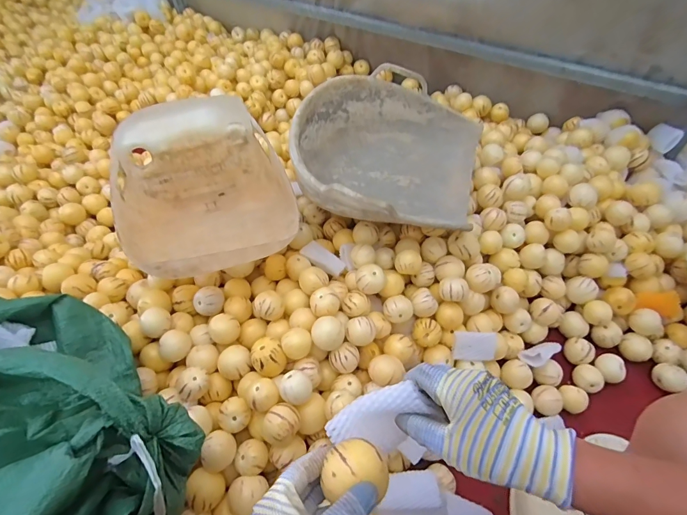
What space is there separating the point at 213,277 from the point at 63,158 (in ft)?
2.659

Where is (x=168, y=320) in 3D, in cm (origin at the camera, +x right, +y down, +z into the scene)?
(-34.0, 12.3, 73.2)

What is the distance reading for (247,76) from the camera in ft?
4.432

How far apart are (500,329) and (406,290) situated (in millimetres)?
231

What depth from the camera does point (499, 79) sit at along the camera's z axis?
1253mm

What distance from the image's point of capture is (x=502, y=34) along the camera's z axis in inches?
44.26

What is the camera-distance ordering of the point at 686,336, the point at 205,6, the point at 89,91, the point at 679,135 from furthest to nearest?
the point at 205,6 > the point at 89,91 > the point at 679,135 > the point at 686,336

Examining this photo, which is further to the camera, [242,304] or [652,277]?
[652,277]

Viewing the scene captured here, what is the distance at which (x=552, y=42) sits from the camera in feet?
3.483

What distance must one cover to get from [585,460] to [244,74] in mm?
1436

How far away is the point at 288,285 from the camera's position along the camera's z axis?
2.740ft

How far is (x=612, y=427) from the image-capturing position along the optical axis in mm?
788

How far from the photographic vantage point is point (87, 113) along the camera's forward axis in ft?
4.466

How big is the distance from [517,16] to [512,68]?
0.522 feet

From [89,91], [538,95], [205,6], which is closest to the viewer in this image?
[538,95]

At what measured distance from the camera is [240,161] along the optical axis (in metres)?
1.000

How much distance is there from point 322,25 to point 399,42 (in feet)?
1.137

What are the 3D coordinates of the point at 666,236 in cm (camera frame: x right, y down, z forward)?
(75.2, -4.9, 87.9)

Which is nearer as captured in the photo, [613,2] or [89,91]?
[613,2]

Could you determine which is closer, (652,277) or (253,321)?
(253,321)

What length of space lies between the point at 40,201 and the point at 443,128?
1.145 metres

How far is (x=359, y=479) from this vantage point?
30.3 centimetres

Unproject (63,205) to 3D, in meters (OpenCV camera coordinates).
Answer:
(-0.788, -0.148, 1.055)
